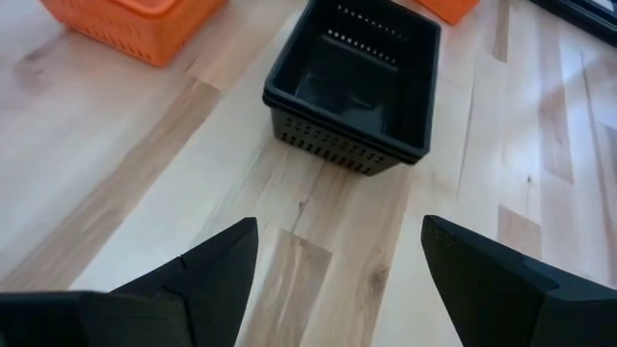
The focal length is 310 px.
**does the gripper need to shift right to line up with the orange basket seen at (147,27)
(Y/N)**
N

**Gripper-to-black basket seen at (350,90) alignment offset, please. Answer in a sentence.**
The offset is 25 millimetres to the right and 32 millimetres up.

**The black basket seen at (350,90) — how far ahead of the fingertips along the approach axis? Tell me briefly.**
200 millimetres forward.

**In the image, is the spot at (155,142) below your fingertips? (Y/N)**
N.

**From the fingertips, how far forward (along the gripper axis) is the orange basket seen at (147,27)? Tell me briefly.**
Around 132 millimetres to go.

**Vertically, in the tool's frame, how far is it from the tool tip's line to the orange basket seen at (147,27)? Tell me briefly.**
Just 79 millimetres up.

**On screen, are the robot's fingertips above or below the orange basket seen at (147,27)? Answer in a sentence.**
The robot's fingertips appear below the orange basket seen at (147,27) in the 2D image.

